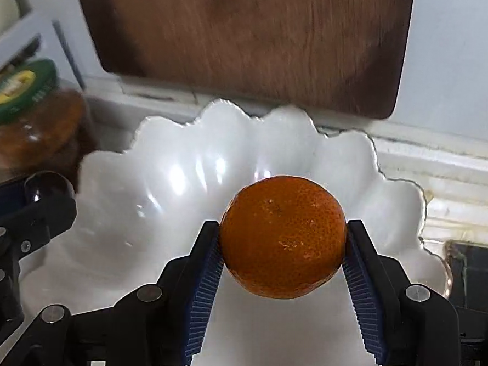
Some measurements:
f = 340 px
Applying a synthetic depth-of-field filter focused right near the lens, which would lose more detail, the orange at pixel (282, 229) or the sauce jar? The sauce jar
Looking at this photo directly, which side of the picture is the sauce jar on, right or left? Left
If the robot turns its camera a little to the right, does the sauce jar move toward the middle of the view? No
